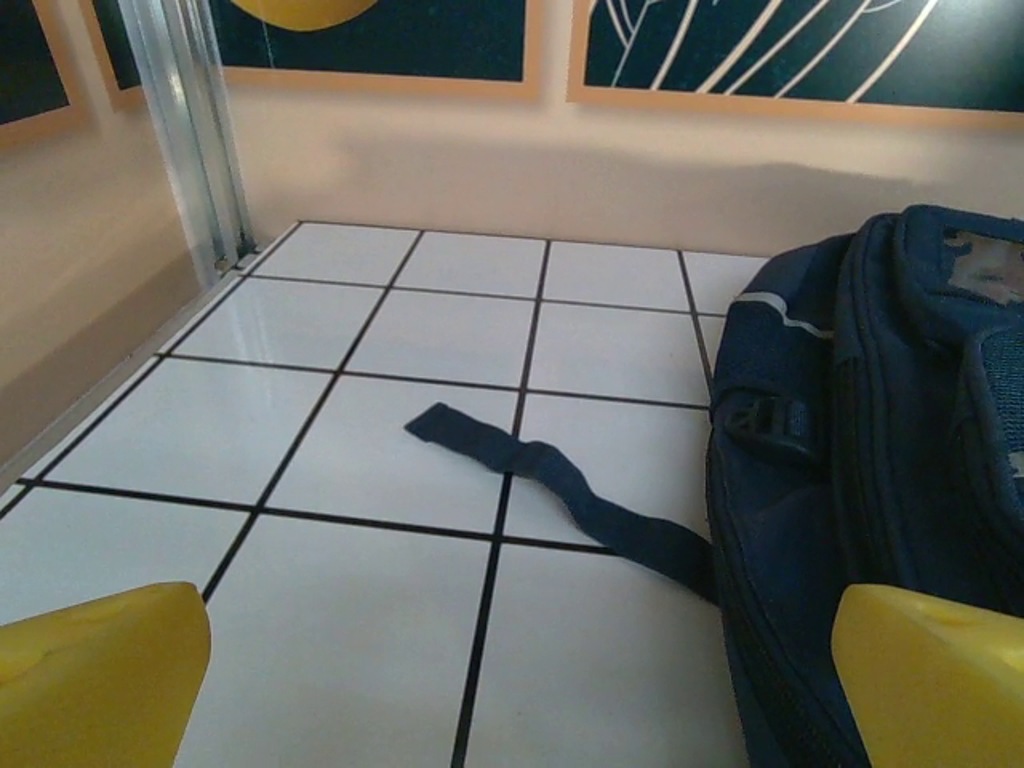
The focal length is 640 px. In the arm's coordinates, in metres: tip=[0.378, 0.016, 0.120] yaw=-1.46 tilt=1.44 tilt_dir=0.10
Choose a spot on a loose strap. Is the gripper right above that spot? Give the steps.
Loose strap: pixel (554, 490)
Spot straight below the gripper: below the picture
Error right in the picture ≈ 0.021 m
Error up in the picture ≈ 0.136 m
Picture right, in the arm's axes = (cos(yaw), sin(yaw)) = (cos(-1.46), sin(-1.46)) = (0.111, -0.994)
Picture up, in the arm's axes = (-sin(yaw), cos(yaw)) = (0.994, 0.111)
Move = error right × picture right + error up × picture up = 0.021 × (0.111, -0.994) + 0.136 × (0.994, 0.111) = (0.138, -0.006) m
Target = tip + move = (0.378, 0.016) + (0.138, -0.006) = (0.516, 0.010) m
Length of the move = √(0.138² + (-0.006)²) = 0.138 m
Lined up (within 0.02 m)? 0.138 ≥ 0.02, so no
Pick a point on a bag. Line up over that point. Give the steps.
Bag: pixel (896, 480)
Spot straight below the gripper: below the picture
Error right in the picture ≈ 0.112 m
Error up in the picture ≈ 0.078 m
Picture right, in the arm's axes = (cos(yaw), sin(yaw)) = (cos(-1.46), sin(-1.46)) = (0.111, -0.994)
Picture up, in the arm's axes = (-sin(yaw), cos(yaw)) = (0.994, 0.111)
Move = error right × picture right + error up × picture up = 0.112 × (0.111, -0.994) + 0.078 × (0.994, 0.111) = (0.090, -0.103) m
Target = tip + move = (0.378, 0.016) + (0.090, -0.103) = (0.468, -0.087) m
Length of the move = √(0.090² + (-0.103)²) = 0.137 m
Lined up before the move (within 0.02 m)? 0.137 ≥ 0.02, so no
